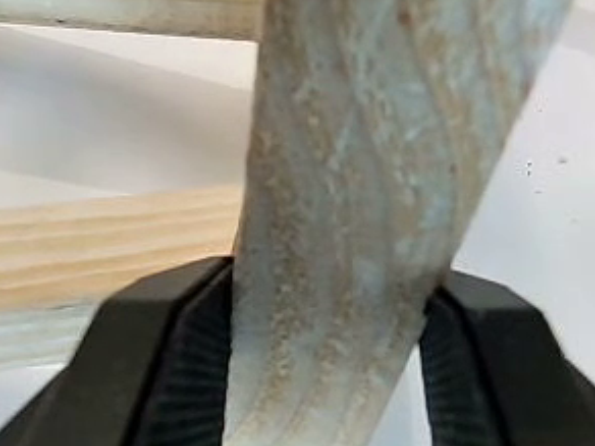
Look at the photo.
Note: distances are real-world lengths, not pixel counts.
Q: What distance separates the spot at column 516, row 298 from the spot at column 49, row 320?
A: 0.082 m
Q: I want to know how far the spot at column 188, row 316 is from the spot at column 394, row 210.
A: 0.028 m
Q: What distance separates the spot at column 359, row 261 from the camera?
A: 0.082 m
